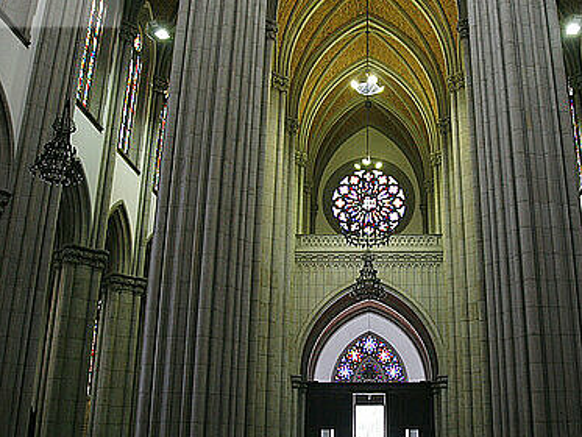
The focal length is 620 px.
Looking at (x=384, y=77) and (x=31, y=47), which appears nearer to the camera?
(x=31, y=47)

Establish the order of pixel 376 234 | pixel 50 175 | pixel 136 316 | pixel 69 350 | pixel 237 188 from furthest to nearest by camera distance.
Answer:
pixel 376 234
pixel 136 316
pixel 69 350
pixel 237 188
pixel 50 175

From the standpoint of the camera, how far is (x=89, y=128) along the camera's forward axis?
1808cm

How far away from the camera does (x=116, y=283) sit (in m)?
21.1

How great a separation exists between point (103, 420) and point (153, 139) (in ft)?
31.6

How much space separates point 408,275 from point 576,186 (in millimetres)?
15338

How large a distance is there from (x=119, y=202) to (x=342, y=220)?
16481mm

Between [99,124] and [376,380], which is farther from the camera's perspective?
[376,380]

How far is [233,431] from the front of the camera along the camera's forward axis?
37.3 feet

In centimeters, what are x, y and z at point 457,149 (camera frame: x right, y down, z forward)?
(609, -254, 2229)

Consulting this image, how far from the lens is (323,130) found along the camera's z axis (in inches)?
1345

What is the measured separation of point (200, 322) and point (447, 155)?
1745cm

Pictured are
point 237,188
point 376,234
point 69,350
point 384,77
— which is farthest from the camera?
point 384,77

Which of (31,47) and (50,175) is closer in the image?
(50,175)

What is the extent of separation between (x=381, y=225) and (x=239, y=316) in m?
23.0

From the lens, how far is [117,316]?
20.9m

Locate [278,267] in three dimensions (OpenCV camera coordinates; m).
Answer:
(-0.41, 1.75, 22.31)

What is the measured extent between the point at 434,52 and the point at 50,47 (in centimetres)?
1697

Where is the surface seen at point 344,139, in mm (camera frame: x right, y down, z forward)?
(3177, -4670, 36885)

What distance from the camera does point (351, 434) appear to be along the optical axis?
33503mm

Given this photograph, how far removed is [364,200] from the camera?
1380 inches

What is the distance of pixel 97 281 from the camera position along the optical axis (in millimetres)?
18191

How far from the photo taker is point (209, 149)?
12.4 meters
